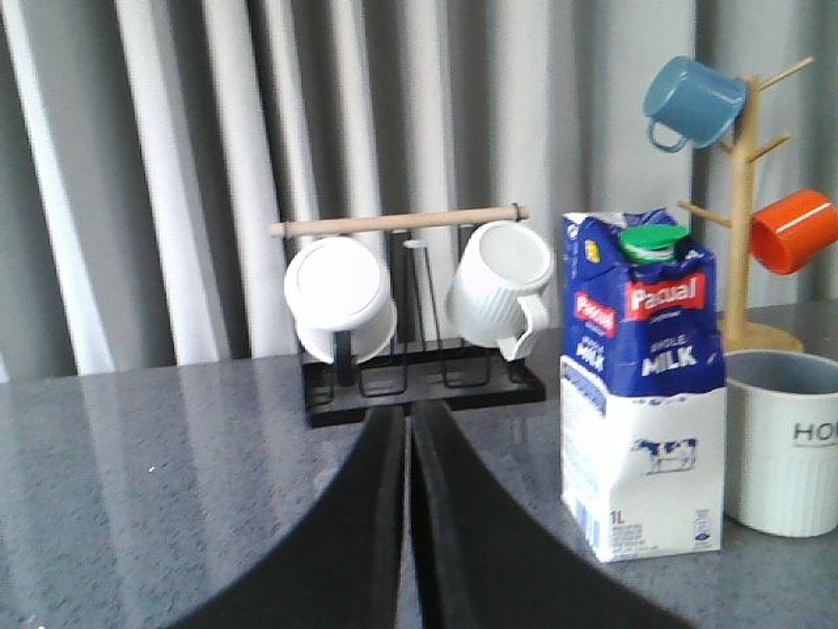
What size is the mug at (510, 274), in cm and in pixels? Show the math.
Real size ≈ 11.5 cm
Edge pixels: (483, 346), (528, 229)
Apparent size = √((528 − 483)² + (346 − 229)²) = 125 px
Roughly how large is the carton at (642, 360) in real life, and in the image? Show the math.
Real size ≈ 20.0 cm
Edge pixels: (642, 214), (642, 557)
Apparent size = 557 − 214 = 343 px
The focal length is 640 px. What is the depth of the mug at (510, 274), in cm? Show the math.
Depth = focal length × real size ÷ apparent size = 640 × 11.5 ÷ 125 = 58.9 cm
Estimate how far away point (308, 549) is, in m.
0.069
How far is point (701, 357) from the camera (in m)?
0.347
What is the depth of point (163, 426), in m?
0.580
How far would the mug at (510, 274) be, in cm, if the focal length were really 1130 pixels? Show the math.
Depth = focal length × real size ÷ apparent size = 1130 × 11.5 ÷ 125 = 104.0 cm
